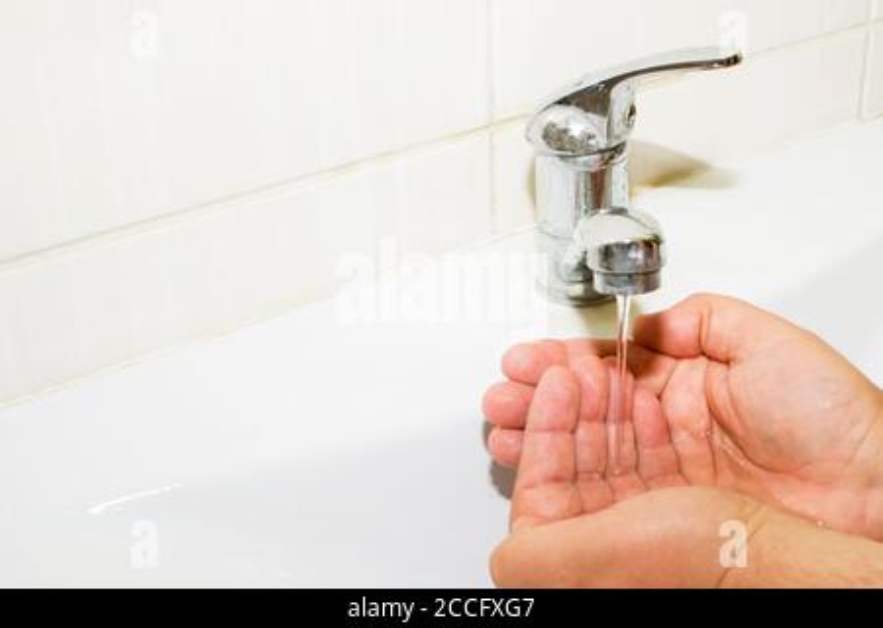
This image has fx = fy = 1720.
Could you estimate how far the faucet lever is from the camera?
approx. 0.883 metres
How far into the scene is the surface at (x=63, y=444), counting from the camera?
approx. 0.854 metres
Depth estimate for the surface at (x=208, y=28), please.
approx. 0.855 metres
Checking: how far is the surface at (x=636, y=513) from my camera right now?
approx. 0.795 metres
